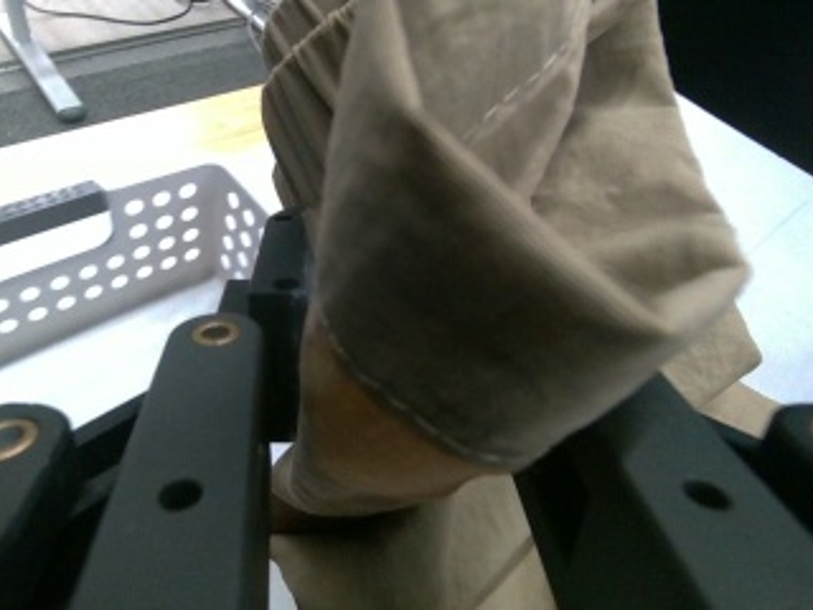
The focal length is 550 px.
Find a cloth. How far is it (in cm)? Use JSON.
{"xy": [532, 270], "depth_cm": 4.9}
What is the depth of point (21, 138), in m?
1.260
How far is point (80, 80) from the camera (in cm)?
142.0
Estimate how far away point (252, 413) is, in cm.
6.6
